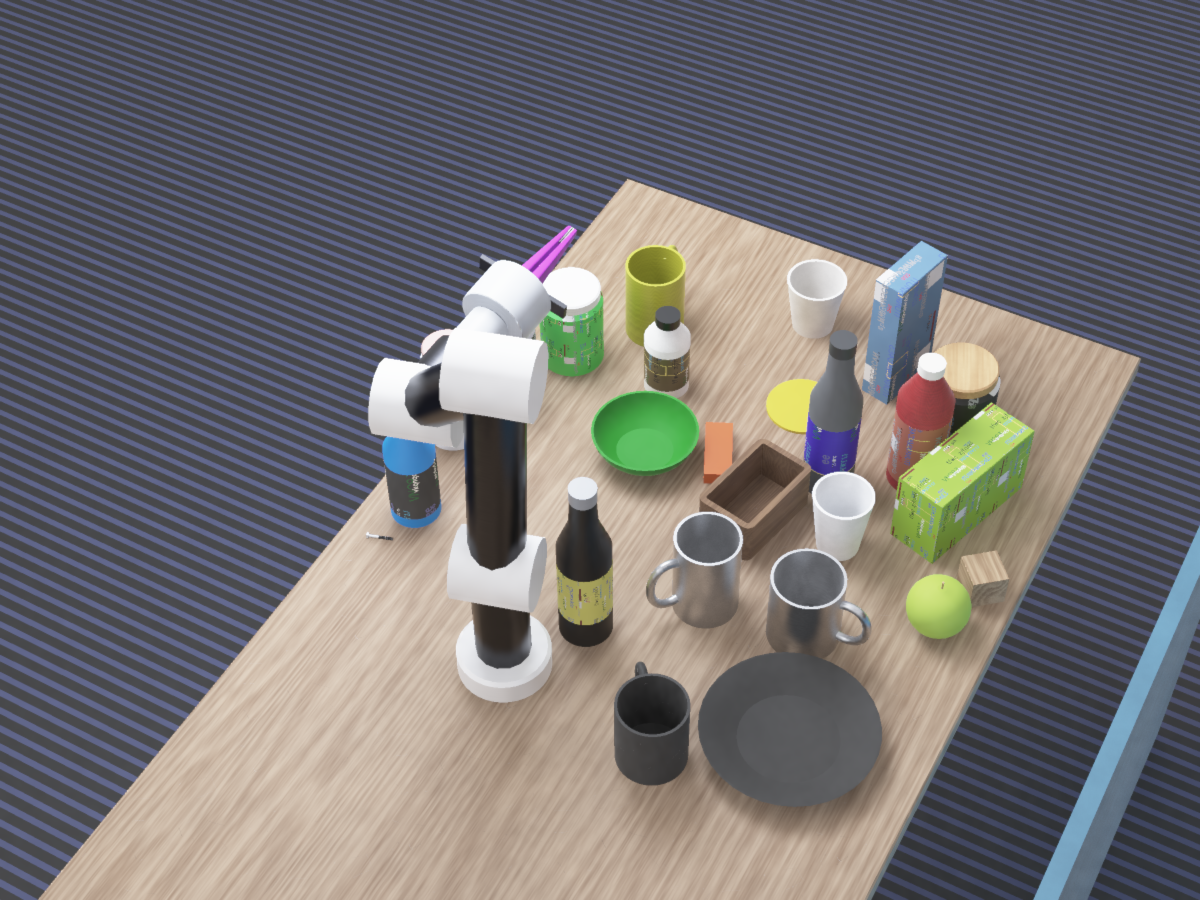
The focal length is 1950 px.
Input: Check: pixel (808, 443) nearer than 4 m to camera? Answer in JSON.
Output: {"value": true}
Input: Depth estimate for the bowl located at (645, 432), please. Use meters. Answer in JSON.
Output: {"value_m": 2.33}
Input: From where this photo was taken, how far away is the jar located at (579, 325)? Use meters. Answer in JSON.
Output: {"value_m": 2.33}
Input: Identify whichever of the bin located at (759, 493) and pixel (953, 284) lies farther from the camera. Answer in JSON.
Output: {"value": "pixel (953, 284)"}
